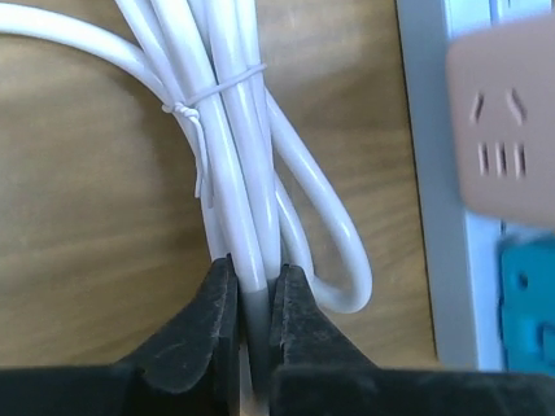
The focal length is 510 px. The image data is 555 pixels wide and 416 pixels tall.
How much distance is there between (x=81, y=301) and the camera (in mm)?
148

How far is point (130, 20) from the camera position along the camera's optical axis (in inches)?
4.53

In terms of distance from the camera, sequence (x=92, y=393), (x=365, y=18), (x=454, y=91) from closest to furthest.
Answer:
(x=92, y=393), (x=454, y=91), (x=365, y=18)

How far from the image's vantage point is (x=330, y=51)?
0.167 metres

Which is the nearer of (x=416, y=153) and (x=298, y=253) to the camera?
(x=298, y=253)

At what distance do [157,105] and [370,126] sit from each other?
0.239ft

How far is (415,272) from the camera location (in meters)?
0.194

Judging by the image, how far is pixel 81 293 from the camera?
148 millimetres

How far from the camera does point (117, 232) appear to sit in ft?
0.489

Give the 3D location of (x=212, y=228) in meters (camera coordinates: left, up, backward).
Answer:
(0.018, -0.006, -0.137)

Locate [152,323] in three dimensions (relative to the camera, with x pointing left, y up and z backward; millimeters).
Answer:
(39, -36, -157)

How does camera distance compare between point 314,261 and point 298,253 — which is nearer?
point 298,253

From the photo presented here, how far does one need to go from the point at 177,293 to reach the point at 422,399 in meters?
0.134

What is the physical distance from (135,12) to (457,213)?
0.378ft

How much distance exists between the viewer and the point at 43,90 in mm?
136

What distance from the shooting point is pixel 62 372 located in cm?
3.3

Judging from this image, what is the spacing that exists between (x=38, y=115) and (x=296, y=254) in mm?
81

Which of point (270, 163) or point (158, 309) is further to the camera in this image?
point (158, 309)

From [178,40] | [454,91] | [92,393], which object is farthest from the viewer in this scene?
[454,91]

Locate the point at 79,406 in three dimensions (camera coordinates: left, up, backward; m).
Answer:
(0.013, -0.013, -0.032)

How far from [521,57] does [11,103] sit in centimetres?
13.0

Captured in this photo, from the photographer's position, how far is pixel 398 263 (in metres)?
0.190

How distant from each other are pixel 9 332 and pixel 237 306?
7.1 centimetres
